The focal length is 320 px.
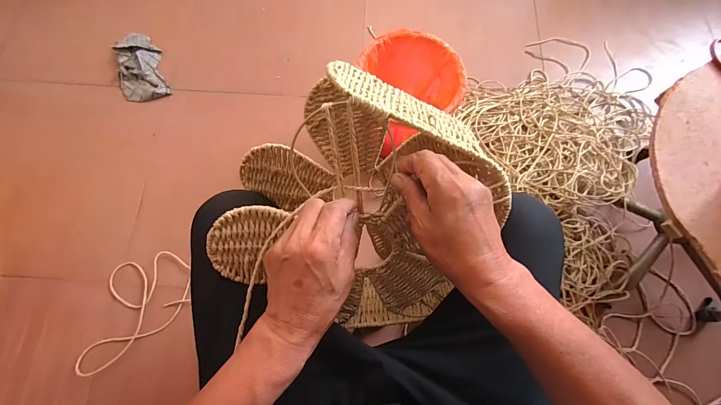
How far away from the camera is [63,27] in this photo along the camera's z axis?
3.543 feet

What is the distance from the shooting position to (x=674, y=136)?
54.1 cm

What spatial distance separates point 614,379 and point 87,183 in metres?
1.21

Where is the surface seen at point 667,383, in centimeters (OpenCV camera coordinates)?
(72.9, 43.0, 76.8)

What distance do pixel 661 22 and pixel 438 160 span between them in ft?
4.28

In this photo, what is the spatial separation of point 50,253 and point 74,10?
2.749ft

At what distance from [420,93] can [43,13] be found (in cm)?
129.9

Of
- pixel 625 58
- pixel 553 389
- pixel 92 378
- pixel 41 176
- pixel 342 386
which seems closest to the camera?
pixel 553 389

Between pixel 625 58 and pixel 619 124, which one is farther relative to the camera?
pixel 625 58

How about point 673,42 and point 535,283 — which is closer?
point 535,283

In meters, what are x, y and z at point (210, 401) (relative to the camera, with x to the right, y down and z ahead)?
(-0.132, 0.175, 0.285)

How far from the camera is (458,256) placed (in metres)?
0.29

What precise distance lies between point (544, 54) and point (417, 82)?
1.631ft

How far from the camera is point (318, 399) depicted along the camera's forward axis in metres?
0.38

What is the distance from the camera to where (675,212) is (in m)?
0.51

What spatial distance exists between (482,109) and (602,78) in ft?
1.37

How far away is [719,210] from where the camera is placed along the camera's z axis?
50.4 centimetres

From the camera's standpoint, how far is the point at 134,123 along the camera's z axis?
0.98 metres

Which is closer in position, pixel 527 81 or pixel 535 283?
pixel 535 283

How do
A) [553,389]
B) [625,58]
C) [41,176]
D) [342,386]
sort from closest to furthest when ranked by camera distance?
[553,389] → [342,386] → [41,176] → [625,58]

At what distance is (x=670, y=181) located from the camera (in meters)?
0.52

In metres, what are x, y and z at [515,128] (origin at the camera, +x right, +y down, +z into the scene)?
(0.434, -0.208, 0.905)

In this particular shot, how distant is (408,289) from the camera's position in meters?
0.46
